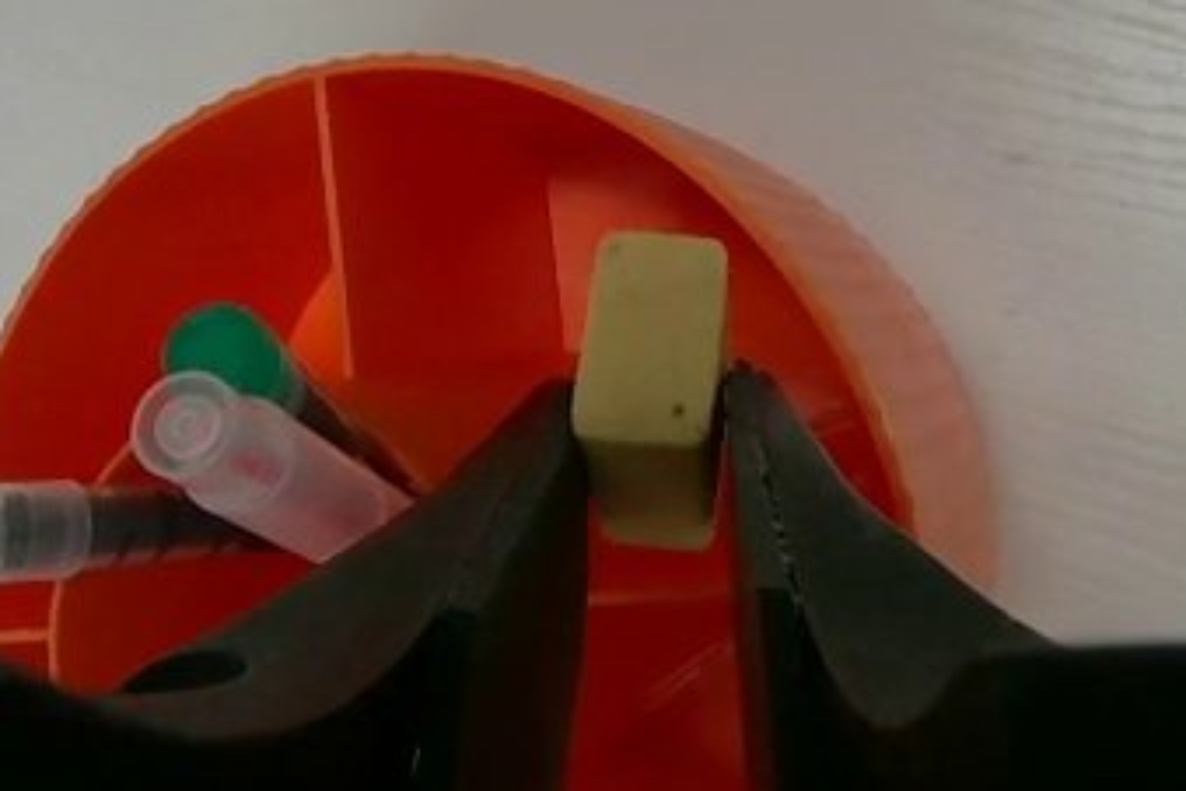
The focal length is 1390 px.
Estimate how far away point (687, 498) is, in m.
0.135
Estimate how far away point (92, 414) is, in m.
0.223
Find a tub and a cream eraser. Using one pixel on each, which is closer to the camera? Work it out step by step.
Tub: pixel (841, 295), depth: about 17.9 cm
Cream eraser: pixel (648, 369), depth: about 13.1 cm
Depths: 13.1 < 17.9
Closer to the camera: cream eraser
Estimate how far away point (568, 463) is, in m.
0.126
